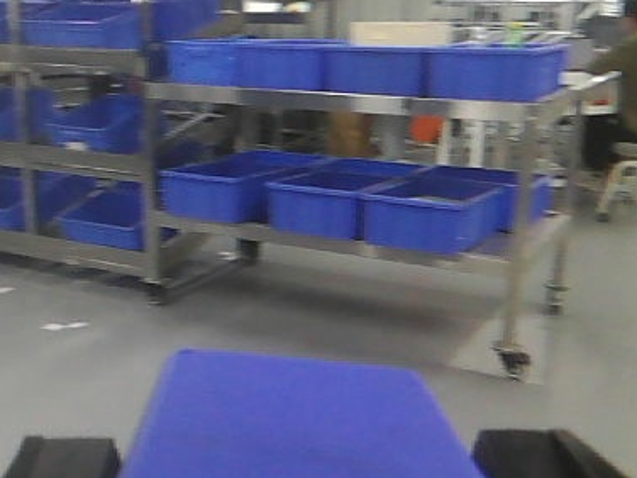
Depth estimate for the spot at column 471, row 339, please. 2778 millimeters
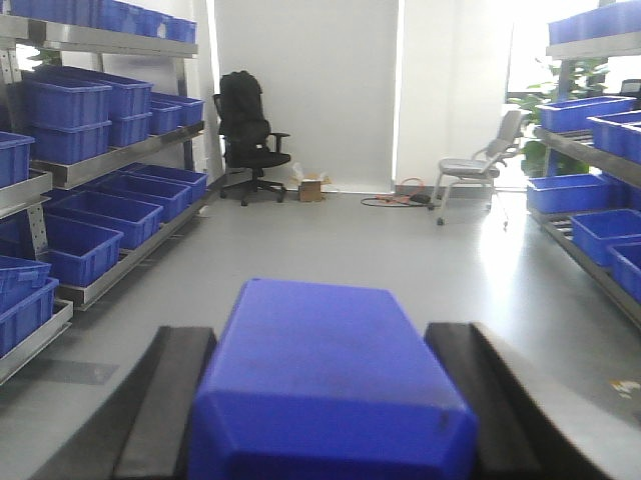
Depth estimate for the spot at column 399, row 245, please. 3238 millimeters
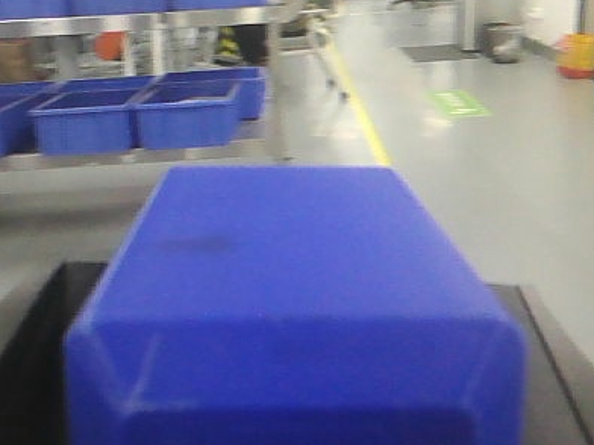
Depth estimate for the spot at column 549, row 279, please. 2502 millimeters
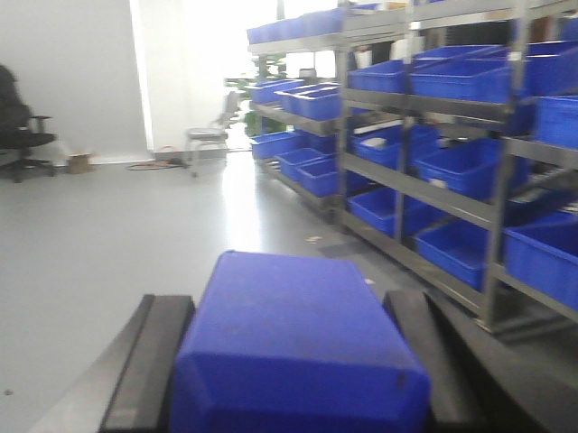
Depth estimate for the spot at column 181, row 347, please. 79 millimeters
